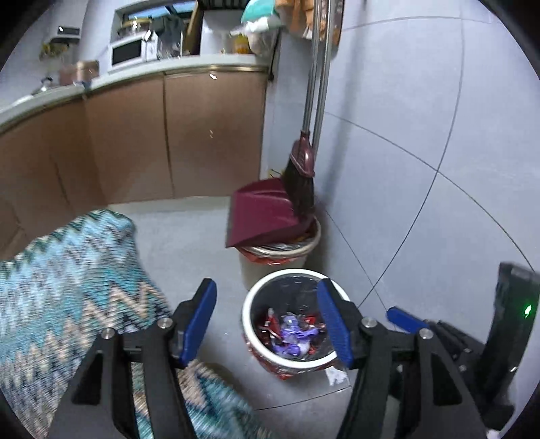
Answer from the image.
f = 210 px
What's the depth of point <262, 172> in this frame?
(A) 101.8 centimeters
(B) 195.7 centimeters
A
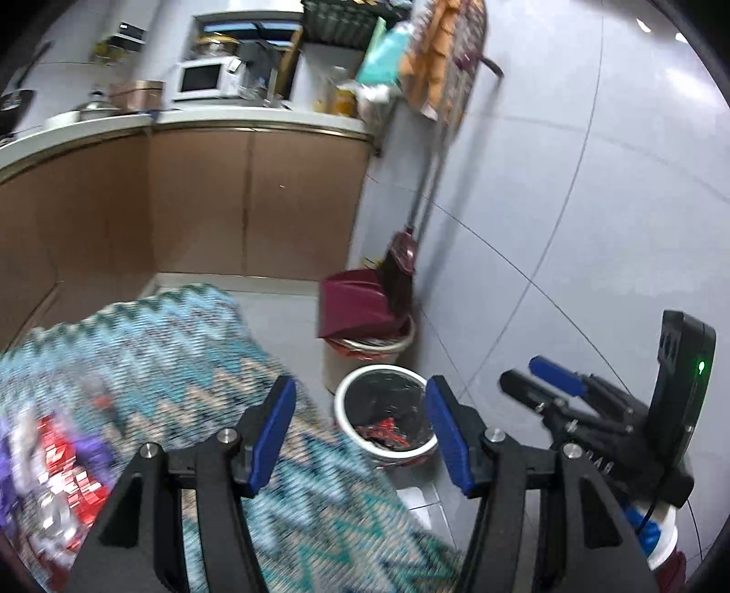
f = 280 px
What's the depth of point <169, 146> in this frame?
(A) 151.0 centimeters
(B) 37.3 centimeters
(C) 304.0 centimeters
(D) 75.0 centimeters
D
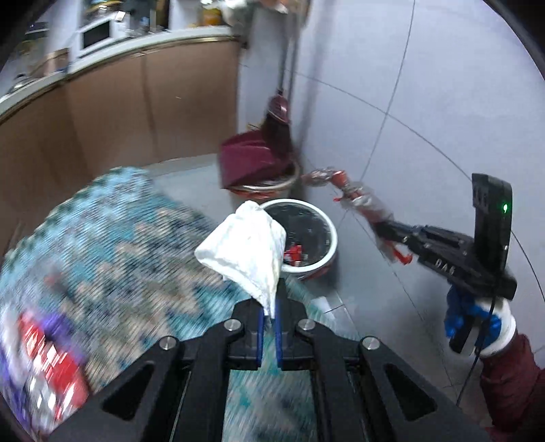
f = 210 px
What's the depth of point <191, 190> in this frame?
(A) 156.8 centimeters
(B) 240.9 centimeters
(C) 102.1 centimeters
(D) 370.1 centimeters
C
